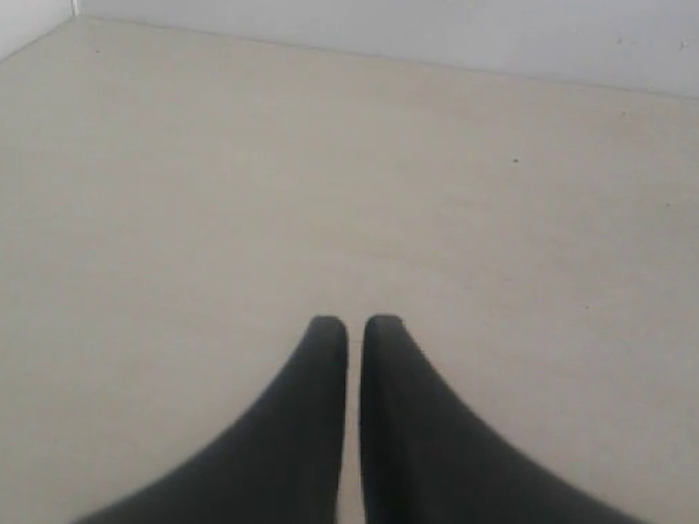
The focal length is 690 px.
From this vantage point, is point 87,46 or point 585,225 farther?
point 87,46

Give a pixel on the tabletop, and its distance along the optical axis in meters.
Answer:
(129, 227), 0.440 meters

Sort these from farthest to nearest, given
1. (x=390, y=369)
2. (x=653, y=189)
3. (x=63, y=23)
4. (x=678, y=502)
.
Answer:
(x=63, y=23)
(x=653, y=189)
(x=678, y=502)
(x=390, y=369)

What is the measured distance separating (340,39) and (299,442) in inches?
25.32

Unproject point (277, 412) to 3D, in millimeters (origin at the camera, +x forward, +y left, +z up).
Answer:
(84, 9, -18)

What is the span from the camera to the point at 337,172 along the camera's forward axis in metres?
0.503

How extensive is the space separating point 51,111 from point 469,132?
0.341m

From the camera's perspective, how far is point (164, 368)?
0.351 m

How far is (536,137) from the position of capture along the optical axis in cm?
55.9

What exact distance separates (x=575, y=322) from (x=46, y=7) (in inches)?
23.15

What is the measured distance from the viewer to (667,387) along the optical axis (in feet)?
1.163

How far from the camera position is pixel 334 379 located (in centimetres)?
9.4

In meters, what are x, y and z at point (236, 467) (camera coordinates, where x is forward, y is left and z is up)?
(0.071, 0.011, -0.020)

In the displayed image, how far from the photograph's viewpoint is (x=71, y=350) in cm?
35.8

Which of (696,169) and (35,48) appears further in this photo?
(35,48)

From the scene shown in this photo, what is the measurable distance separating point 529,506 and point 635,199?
0.474m

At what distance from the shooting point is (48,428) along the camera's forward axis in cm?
32.1

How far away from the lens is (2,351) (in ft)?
1.169
